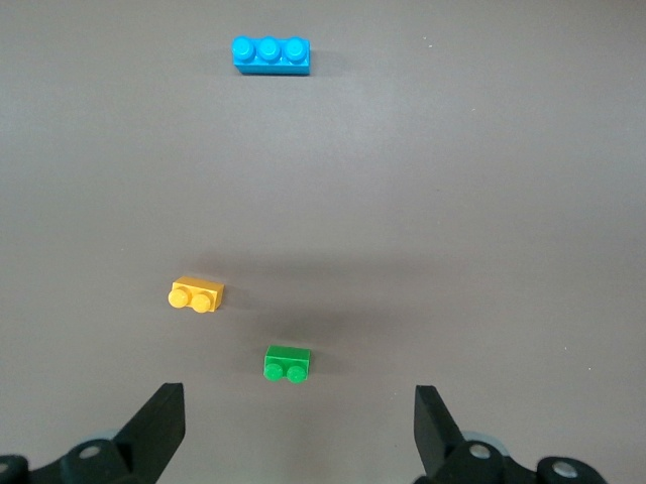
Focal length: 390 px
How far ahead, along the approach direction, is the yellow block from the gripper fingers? 35.4 centimetres
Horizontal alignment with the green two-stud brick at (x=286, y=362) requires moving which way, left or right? left
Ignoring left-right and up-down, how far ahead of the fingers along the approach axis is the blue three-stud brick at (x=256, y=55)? 33.4 centimetres
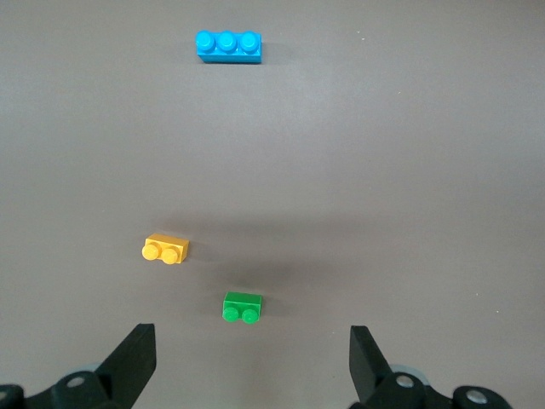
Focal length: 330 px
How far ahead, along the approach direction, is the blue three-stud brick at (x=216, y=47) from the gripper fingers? 33.4 centimetres
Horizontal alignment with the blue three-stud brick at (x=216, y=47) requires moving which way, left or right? left
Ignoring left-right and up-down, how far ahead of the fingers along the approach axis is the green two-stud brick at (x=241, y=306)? 37.5 centimetres
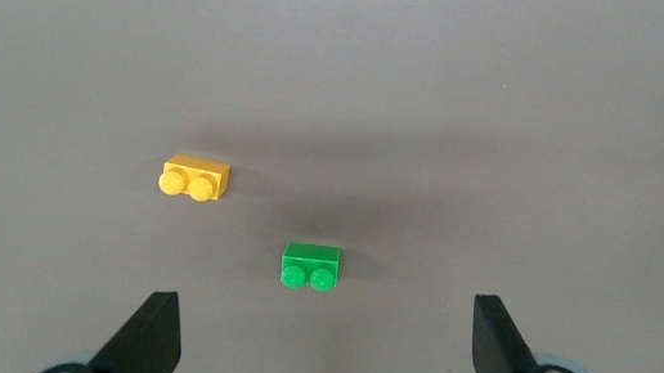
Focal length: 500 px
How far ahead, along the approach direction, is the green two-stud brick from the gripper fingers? 37.5 centimetres
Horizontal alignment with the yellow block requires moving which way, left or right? left
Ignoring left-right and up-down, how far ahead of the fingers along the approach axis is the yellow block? 36.4 centimetres
